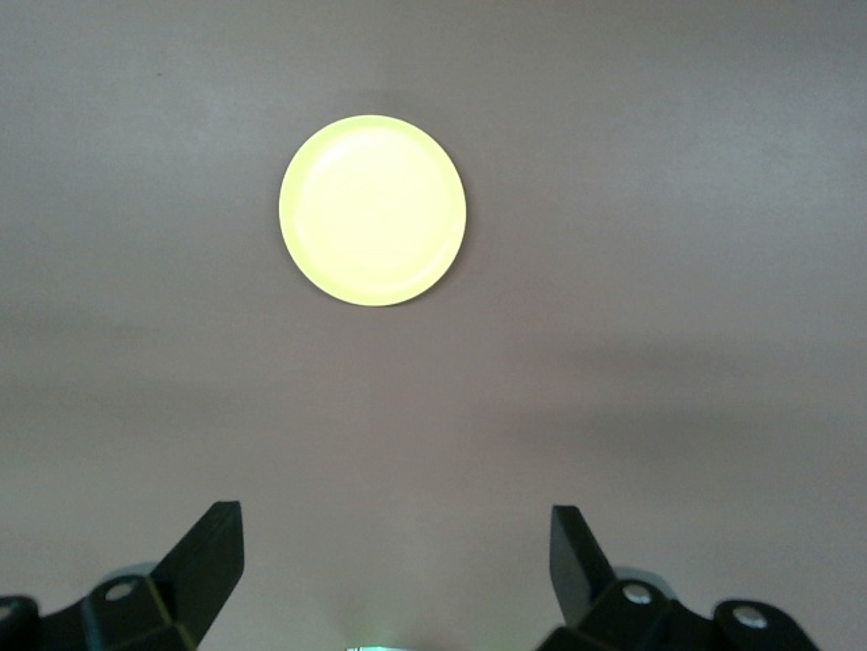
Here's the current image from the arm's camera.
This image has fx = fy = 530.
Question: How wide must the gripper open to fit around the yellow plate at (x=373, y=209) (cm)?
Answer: 18.6 centimetres

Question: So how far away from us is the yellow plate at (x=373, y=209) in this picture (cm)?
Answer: 53.0 centimetres

